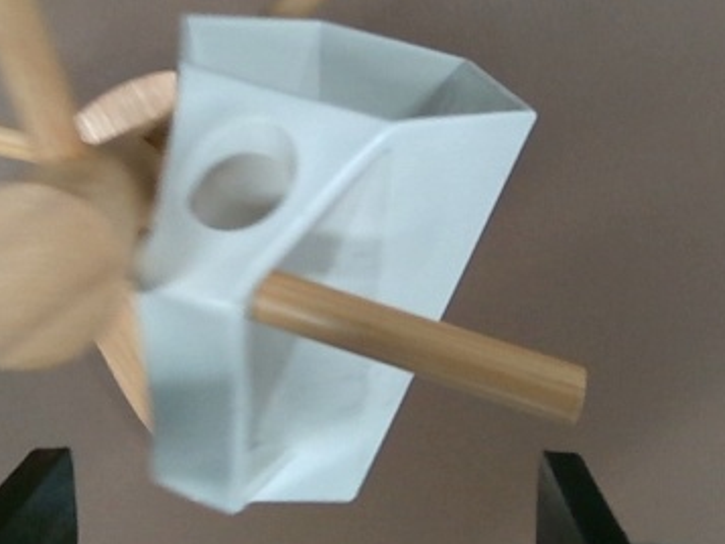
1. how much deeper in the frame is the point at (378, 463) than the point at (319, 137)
302mm
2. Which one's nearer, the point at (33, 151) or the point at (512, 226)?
the point at (33, 151)
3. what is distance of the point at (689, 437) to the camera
478mm
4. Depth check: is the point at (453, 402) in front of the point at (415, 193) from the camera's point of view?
no
